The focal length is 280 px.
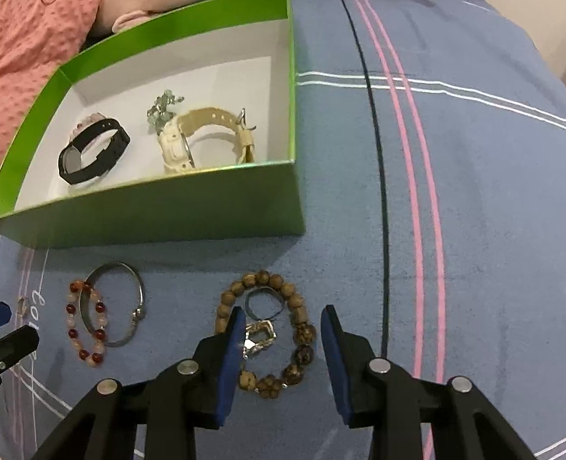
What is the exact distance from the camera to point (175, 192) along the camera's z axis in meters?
0.118

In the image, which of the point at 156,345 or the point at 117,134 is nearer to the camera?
the point at 156,345

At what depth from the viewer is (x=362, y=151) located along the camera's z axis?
7.30 inches

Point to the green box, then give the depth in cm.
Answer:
(154, 216), 14.0 cm

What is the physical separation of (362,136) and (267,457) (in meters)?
0.221

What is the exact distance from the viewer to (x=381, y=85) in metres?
0.210

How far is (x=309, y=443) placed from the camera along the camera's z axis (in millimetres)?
121

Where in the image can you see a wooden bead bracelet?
[304,334]

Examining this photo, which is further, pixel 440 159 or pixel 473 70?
pixel 473 70

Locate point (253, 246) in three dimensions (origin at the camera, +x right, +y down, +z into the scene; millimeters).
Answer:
(-18, 10, 170)

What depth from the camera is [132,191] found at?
0.374ft

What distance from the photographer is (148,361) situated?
0.150 metres

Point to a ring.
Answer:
(265, 304)

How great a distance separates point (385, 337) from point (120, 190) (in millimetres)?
156

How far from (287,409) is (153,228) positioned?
131 mm

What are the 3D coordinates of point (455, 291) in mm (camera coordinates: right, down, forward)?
(104, 36, 141)

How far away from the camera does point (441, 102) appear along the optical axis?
19.6cm

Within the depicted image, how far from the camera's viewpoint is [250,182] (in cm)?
11.2

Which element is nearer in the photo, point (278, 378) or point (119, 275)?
point (278, 378)

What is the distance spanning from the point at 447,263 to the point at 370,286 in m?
0.052
